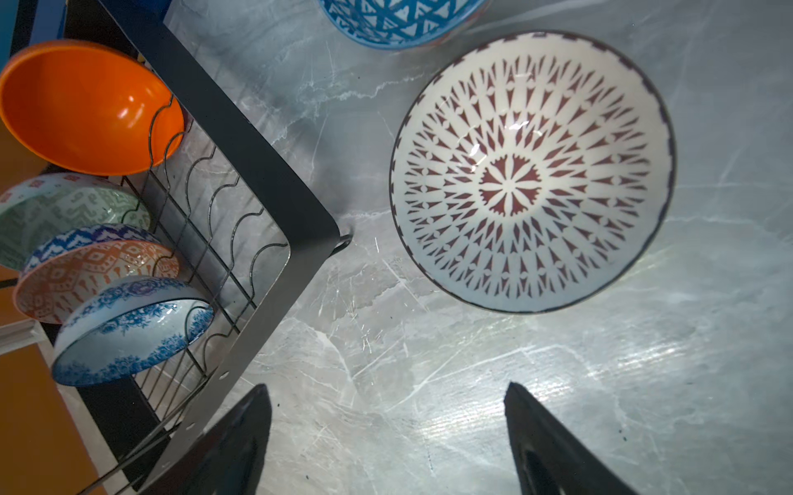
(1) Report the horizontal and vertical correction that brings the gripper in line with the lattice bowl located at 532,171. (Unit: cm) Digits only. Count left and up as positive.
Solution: [-8.4, 4.9]
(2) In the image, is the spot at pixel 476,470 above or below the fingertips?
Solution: below
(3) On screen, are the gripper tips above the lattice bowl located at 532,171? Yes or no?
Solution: no
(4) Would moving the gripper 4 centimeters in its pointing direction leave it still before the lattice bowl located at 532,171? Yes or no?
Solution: yes
